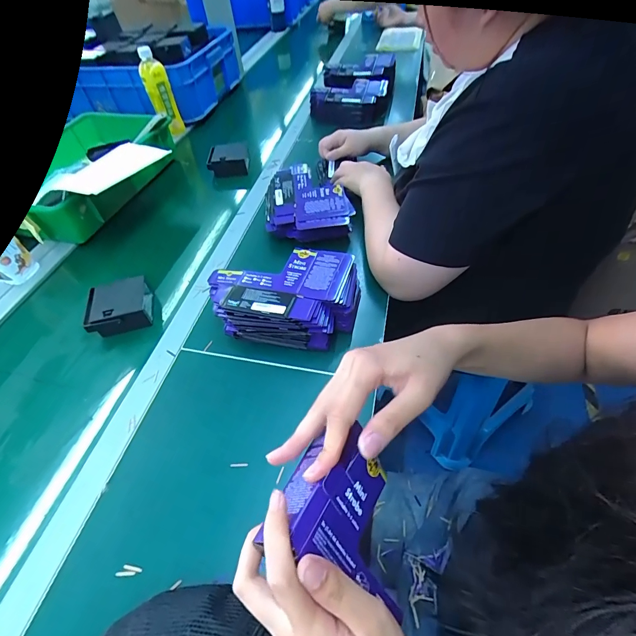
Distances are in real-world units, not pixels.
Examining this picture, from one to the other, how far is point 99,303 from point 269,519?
1.630 feet

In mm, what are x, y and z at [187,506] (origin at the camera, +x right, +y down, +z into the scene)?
(-149, 215, 408)

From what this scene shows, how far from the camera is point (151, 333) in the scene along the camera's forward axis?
22.88 inches

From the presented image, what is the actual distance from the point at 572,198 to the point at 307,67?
5.517 feet

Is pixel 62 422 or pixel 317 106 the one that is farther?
pixel 317 106

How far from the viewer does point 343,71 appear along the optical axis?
1.074 meters

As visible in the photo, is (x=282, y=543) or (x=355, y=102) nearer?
(x=282, y=543)

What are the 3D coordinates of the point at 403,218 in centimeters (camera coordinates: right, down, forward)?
(12.3, -14.4, 51.5)

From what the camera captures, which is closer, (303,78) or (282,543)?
(282,543)

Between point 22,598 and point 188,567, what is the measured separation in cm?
17.1

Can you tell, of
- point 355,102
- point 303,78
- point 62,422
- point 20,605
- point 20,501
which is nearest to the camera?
point 20,605

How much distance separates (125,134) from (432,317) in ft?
2.934

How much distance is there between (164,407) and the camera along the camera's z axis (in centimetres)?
48.5

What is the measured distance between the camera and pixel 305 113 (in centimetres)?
103.5

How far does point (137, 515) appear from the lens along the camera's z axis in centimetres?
40.4

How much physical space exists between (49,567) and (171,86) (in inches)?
41.71

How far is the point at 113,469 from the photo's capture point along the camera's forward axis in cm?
43.7

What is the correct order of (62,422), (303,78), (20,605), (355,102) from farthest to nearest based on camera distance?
(303,78) → (355,102) → (62,422) → (20,605)

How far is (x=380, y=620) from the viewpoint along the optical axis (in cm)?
19.4

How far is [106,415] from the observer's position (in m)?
0.494

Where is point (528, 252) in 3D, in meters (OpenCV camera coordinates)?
(0.308, -0.095, 0.524)

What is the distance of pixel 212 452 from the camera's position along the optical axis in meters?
0.441

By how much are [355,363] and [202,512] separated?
29.0 cm
